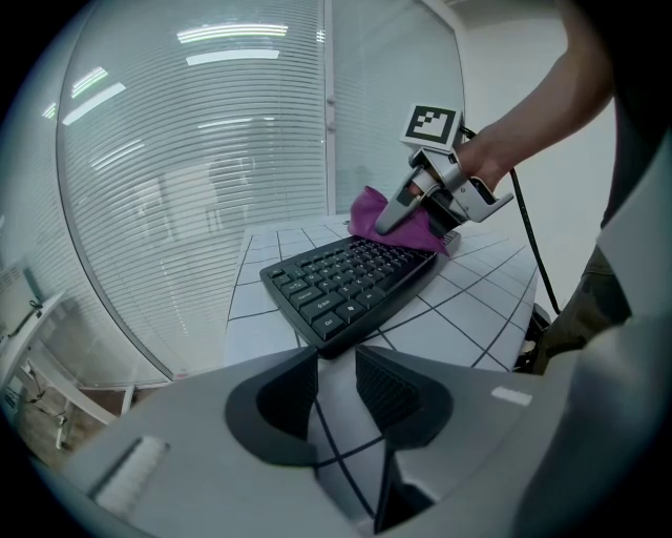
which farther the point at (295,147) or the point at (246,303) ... The point at (295,147).
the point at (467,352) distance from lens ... 10.4 cm.
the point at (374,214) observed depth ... 23.7 cm.
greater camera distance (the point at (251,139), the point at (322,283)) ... The point at (251,139).
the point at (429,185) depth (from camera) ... 16.7 cm.
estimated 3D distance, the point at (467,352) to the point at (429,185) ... 18.7 cm.
